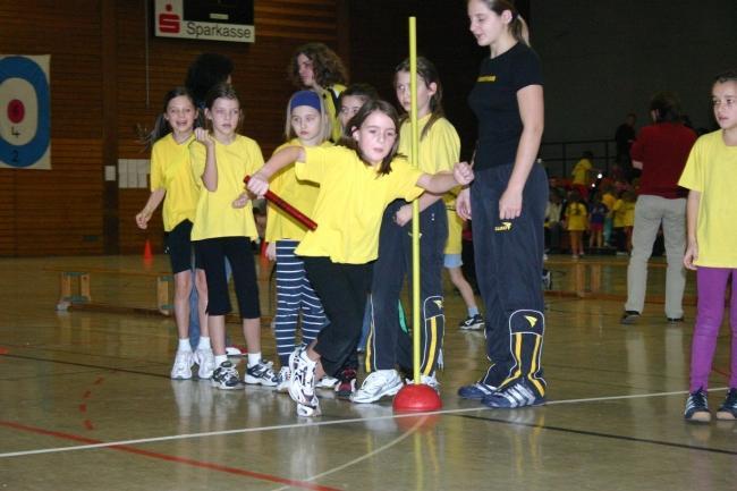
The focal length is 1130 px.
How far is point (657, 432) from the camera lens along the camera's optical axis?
4.68 meters

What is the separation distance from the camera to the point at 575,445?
4426mm

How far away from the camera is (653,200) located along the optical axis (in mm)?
9117

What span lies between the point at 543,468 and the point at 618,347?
3853 mm

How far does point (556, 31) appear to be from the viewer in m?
25.5

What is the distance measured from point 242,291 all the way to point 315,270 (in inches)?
40.2

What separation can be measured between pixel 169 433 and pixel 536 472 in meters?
1.64

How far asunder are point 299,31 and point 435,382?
19020 mm

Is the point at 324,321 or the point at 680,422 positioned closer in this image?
the point at 680,422

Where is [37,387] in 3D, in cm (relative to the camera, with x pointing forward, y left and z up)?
(612, 180, -77)

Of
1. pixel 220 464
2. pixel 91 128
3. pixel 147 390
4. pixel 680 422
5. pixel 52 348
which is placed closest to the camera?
pixel 220 464

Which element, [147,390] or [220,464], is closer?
[220,464]

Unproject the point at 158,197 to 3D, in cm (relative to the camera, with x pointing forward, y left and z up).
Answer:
(672, 126, 28)

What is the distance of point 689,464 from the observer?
408 cm

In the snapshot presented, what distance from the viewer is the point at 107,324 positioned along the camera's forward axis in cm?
959

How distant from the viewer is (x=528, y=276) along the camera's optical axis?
17.4 feet

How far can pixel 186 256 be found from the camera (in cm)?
673

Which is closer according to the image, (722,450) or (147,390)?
(722,450)

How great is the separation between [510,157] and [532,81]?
378 millimetres

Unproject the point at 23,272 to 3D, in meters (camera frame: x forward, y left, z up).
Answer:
(16.95, 5.20, -0.41)

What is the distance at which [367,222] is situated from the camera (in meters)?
5.21

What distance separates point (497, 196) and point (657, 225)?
421cm

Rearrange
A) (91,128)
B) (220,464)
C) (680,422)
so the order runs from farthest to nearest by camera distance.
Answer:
1. (91,128)
2. (680,422)
3. (220,464)
